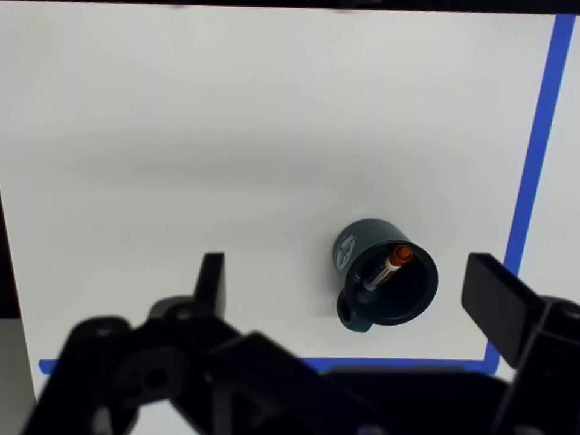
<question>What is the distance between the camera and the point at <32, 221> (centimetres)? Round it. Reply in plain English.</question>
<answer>Around 52 cm.</answer>
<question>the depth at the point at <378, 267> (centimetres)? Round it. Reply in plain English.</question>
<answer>I'd say 52 cm.</answer>
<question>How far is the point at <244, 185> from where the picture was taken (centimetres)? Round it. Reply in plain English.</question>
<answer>Close to 54 cm.</answer>
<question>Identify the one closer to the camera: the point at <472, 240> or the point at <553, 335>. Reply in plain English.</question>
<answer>the point at <553, 335></answer>
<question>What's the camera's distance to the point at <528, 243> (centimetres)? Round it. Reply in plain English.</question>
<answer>It's about 60 cm away.</answer>
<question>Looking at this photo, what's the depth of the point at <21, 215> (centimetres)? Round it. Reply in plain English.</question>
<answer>52 cm or so.</answer>
